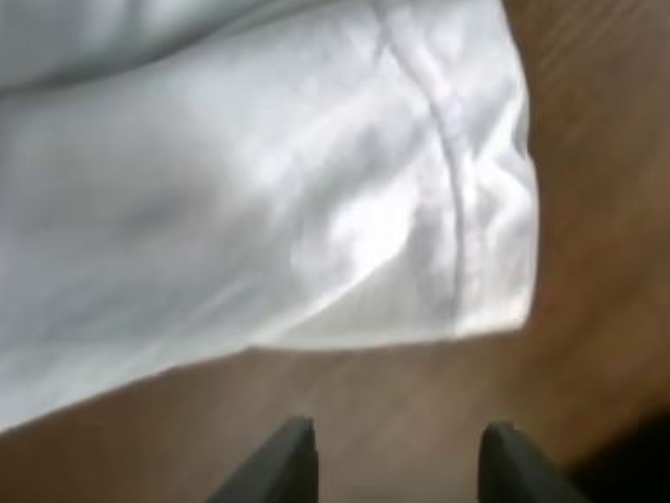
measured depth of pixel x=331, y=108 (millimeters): 132
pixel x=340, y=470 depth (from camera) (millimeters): 226
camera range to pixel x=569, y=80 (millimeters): 123
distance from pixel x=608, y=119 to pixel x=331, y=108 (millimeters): 66
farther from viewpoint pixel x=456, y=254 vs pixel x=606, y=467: pixel x=606, y=467
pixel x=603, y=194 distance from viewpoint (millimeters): 140
